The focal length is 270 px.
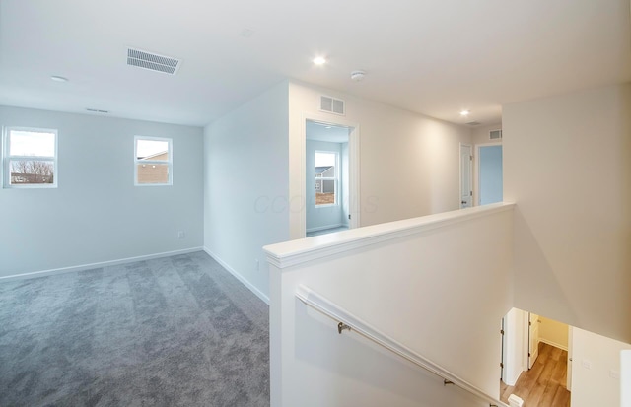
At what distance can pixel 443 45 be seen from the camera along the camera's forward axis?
2326mm

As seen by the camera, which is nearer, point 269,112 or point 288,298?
point 288,298

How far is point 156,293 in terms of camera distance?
3.83 meters

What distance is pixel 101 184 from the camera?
15.9 ft

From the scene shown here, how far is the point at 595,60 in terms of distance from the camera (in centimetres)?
259

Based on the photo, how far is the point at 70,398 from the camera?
1965 millimetres

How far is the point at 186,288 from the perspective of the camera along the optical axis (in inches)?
157

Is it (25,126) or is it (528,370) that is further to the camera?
(528,370)

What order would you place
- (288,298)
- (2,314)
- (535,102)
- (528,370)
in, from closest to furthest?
(288,298) → (2,314) → (535,102) → (528,370)

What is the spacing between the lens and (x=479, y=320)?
3.18 meters

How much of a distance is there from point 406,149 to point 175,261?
4.75 meters

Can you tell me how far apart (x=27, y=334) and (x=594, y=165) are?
676 centimetres

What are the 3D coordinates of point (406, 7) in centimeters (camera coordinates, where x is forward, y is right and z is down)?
(182, 62, -133)

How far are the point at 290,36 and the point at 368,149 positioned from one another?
203cm

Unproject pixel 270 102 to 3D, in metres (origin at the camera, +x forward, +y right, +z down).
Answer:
(3.37, -0.56, -1.26)

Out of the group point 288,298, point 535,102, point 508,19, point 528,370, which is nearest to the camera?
point 288,298

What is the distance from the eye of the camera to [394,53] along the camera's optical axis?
2467mm

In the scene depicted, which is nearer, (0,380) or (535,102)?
(0,380)

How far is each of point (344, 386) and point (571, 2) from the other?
2.86 metres

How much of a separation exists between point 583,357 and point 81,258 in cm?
911

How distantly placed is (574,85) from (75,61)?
5508 millimetres

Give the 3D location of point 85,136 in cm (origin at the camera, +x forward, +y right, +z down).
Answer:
(469, -402, -117)

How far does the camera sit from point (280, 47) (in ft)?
7.68
